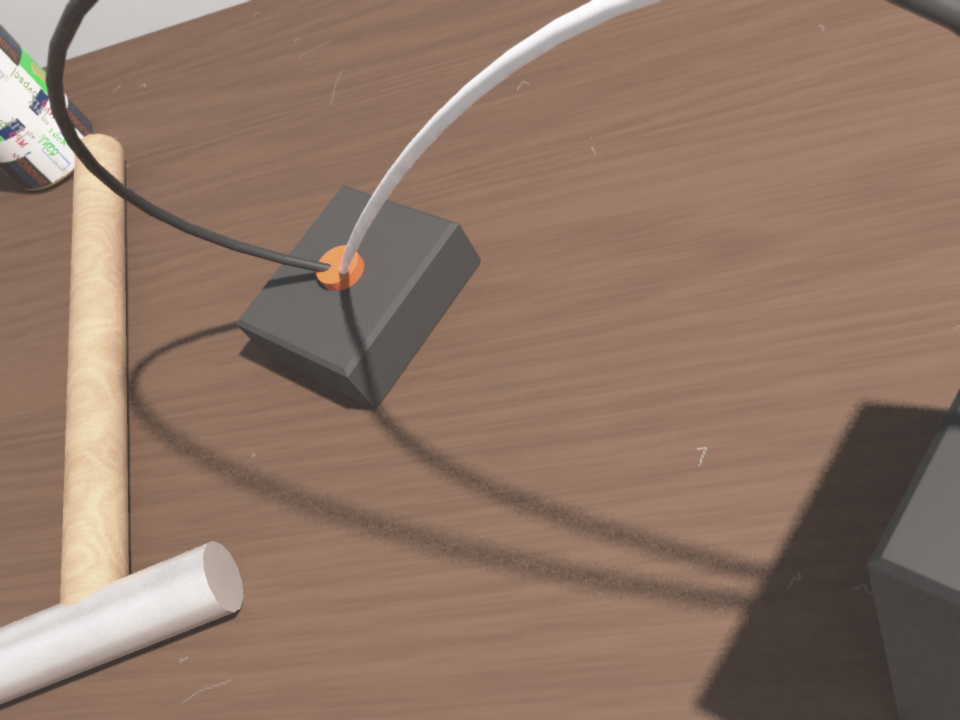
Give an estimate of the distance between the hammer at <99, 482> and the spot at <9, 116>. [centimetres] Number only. 22.9
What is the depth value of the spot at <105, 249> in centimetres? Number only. 50.6
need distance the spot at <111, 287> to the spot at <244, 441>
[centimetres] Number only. 11.3
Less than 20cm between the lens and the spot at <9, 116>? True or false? False
